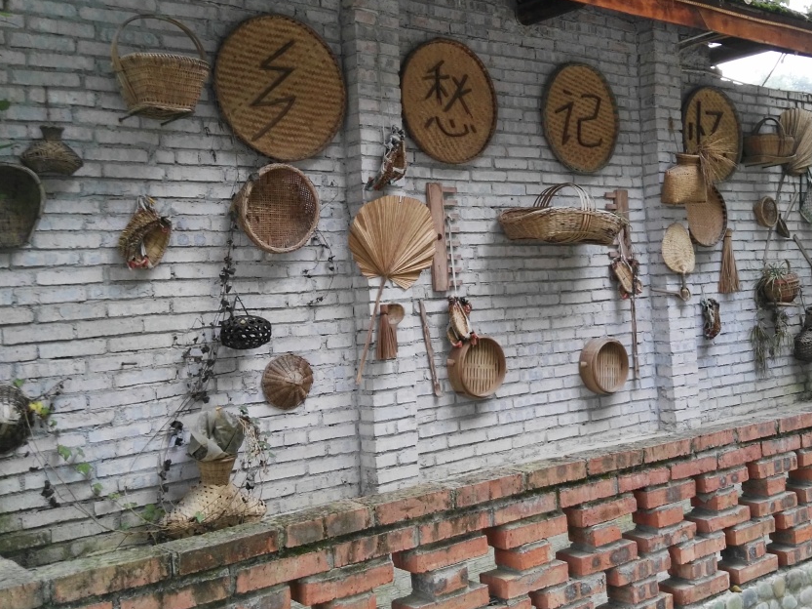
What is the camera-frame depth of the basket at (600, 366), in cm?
531.2
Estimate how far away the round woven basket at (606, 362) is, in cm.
531.2
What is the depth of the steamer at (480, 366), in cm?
477.1
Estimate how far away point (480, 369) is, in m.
4.72
